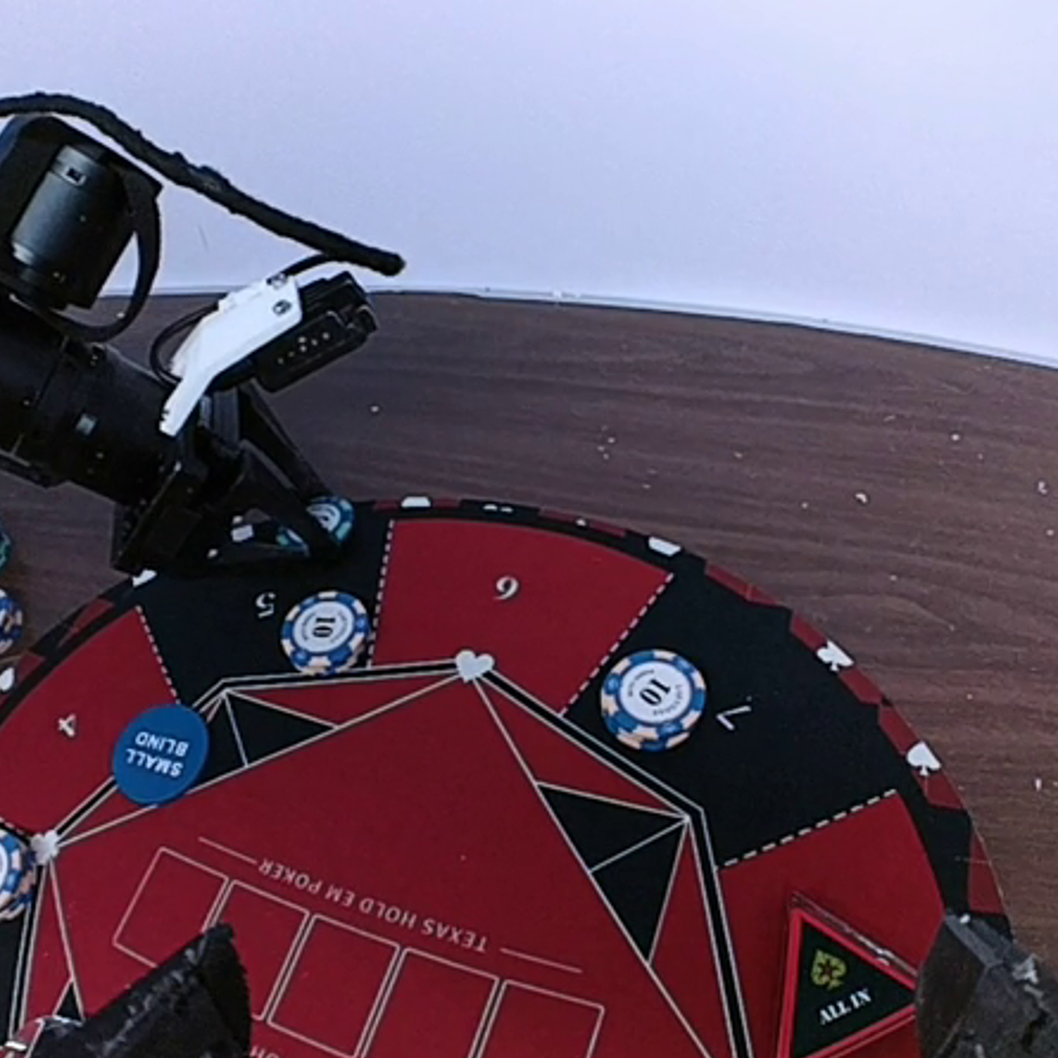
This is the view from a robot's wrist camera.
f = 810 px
**the chip at pixel x=652, y=697, width
Write numbers in words.**
four centimetres

**I'd like the distance from the camera to the blue button. Write numbers in words.**
thirty-one centimetres

**Taking depth into account, what's the distance between the triangle at pixel x=600, y=828 and the blue button at pixel x=162, y=750? Write numbers in words.**
nineteen centimetres

